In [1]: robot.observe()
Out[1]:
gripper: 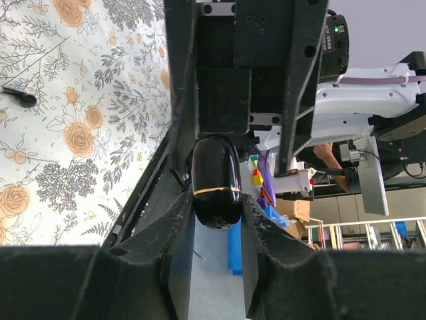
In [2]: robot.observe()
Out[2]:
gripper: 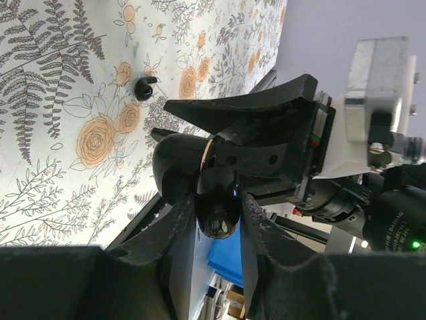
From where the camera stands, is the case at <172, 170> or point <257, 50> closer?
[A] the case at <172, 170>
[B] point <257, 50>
[A] the case at <172, 170>

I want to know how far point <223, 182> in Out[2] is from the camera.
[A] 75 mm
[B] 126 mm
[B] 126 mm

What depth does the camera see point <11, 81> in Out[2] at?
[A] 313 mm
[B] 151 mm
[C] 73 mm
[B] 151 mm

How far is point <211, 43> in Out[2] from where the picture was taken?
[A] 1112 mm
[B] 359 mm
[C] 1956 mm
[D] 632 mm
[B] 359 mm

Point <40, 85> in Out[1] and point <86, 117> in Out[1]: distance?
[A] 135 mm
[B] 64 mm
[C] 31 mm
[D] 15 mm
[B] 64 mm

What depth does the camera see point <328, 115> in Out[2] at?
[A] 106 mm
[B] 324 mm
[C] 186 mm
[C] 186 mm

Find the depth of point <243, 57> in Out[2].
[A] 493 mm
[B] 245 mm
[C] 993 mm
[A] 493 mm

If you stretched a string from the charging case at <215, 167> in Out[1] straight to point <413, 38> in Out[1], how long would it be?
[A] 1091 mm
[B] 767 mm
[B] 767 mm

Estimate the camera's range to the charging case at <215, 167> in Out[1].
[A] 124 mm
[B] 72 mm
[A] 124 mm

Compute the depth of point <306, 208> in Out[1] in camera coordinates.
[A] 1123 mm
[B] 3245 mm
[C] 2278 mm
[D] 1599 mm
[B] 3245 mm

